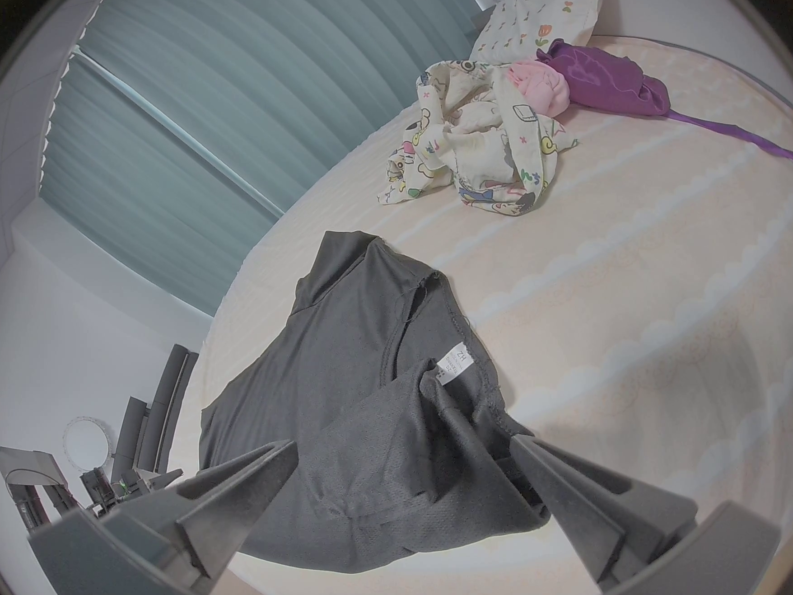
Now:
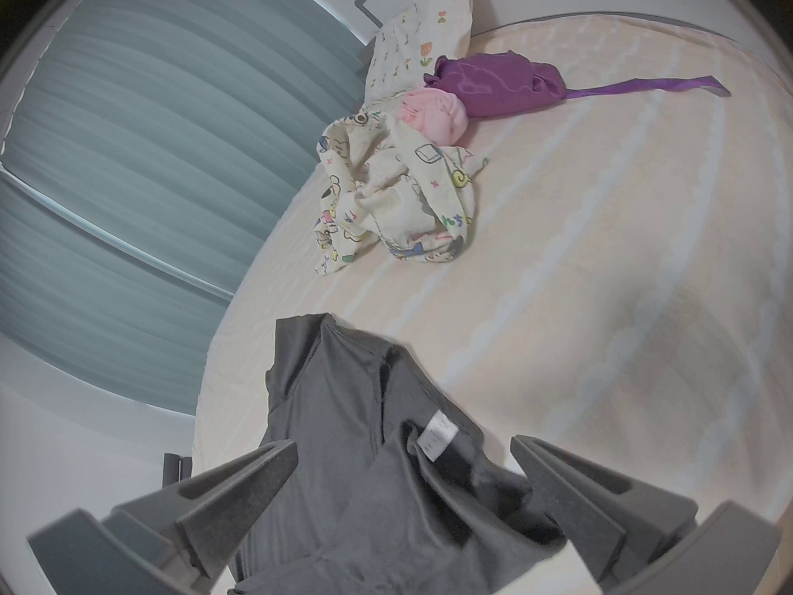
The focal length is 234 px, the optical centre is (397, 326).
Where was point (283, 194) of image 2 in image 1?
[360, 130]
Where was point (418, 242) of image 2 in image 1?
[490, 189]
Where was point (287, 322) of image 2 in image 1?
[336, 235]
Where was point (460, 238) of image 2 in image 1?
[533, 195]
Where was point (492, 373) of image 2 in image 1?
[526, 321]
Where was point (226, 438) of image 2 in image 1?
[240, 335]
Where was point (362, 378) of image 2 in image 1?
[395, 297]
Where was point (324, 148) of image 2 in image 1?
[423, 83]
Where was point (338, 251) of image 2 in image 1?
[407, 183]
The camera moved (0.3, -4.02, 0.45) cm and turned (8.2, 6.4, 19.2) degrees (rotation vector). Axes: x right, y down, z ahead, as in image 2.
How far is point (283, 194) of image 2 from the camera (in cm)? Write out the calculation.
In image 1: (360, 130)
Lens distortion: too large to triangulate
Depth ≈ 122.8 cm
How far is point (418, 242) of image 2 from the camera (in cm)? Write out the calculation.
In image 1: (490, 189)
Lens distortion: too large to triangulate
Depth ≈ 21.9 cm
